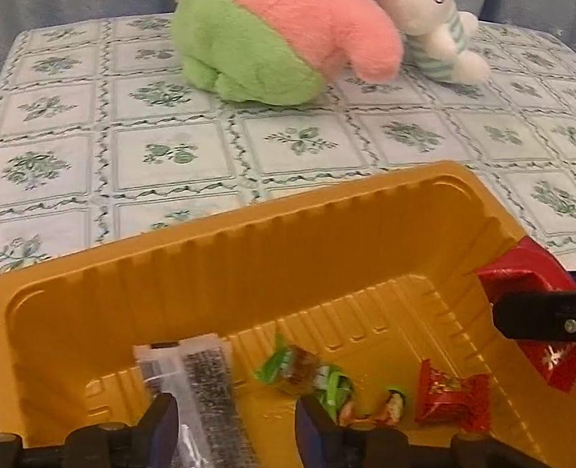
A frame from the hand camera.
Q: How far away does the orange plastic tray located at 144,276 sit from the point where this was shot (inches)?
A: 8.7 inches
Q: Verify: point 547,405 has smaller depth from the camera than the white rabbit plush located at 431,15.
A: Yes
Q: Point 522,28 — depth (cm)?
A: 68.4 centimeters
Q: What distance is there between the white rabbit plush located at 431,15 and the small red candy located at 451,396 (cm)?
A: 33.2 centimeters
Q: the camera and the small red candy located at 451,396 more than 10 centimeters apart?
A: Yes
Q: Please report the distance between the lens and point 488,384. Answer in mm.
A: 261 millimeters
